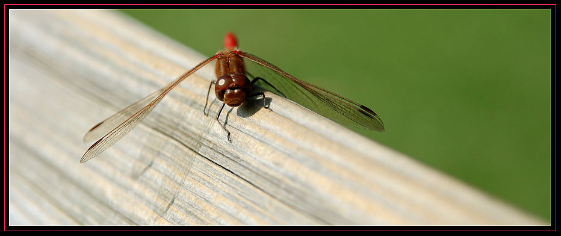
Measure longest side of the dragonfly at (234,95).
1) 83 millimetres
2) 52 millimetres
2)
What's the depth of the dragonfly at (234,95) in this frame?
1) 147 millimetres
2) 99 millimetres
2)
